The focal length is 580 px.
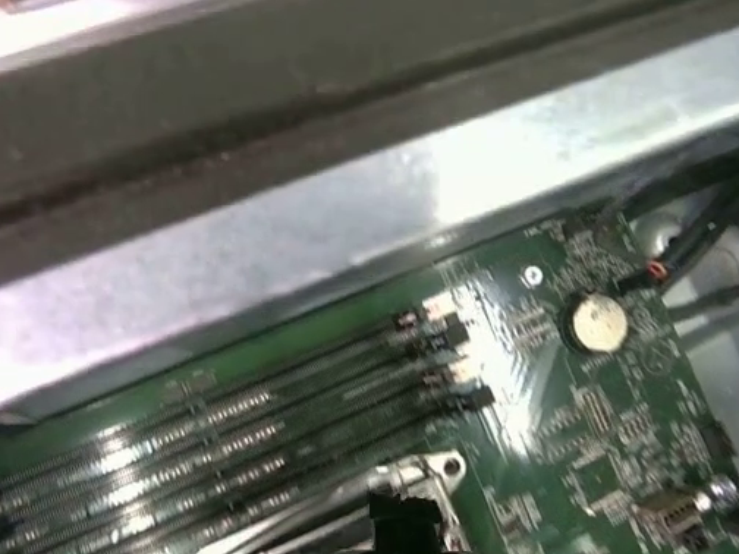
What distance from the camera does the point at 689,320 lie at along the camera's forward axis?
0.753ft

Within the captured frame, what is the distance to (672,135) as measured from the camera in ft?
0.146

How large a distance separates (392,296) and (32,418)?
0.378 feet

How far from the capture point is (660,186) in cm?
23.5

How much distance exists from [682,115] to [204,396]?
0.524 ft

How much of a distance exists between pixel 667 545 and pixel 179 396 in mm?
172

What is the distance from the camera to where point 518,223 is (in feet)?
0.665

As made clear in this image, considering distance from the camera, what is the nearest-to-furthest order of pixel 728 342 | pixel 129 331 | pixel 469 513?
pixel 129 331 → pixel 469 513 → pixel 728 342

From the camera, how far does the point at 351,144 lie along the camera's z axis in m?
0.039

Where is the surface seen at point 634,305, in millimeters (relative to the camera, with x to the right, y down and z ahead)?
(95, 10, 208)

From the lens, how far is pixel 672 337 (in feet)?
0.686

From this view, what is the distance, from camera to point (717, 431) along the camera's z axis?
202mm

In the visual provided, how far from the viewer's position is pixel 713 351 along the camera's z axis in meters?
0.228

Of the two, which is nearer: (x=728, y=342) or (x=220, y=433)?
(x=220, y=433)

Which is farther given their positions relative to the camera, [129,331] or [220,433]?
[220,433]

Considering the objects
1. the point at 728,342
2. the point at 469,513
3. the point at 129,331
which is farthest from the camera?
the point at 728,342

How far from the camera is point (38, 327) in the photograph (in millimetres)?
34

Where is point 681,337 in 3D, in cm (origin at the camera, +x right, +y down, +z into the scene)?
(12.3, 2.4, 22.7)

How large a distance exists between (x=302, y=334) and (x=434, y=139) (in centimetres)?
15.0

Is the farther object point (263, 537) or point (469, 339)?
point (469, 339)

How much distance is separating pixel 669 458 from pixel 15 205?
0.724ft

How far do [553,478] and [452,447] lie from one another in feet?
0.122

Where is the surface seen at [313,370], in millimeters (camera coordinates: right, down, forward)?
(-18, 30, 183)
